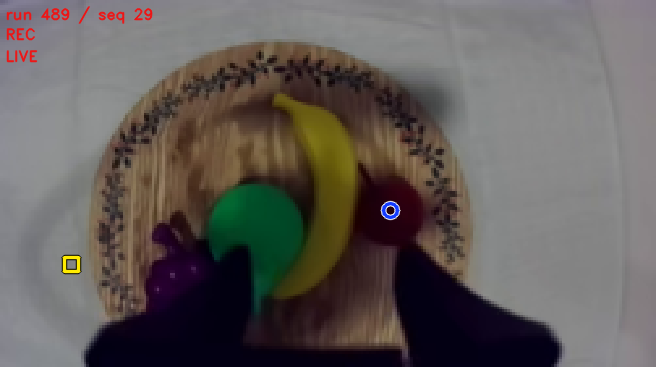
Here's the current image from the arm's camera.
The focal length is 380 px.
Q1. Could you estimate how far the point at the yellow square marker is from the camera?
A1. 26 cm.

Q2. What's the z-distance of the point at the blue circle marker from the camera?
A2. 26 cm.

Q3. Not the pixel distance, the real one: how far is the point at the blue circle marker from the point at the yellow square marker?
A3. 27 cm.

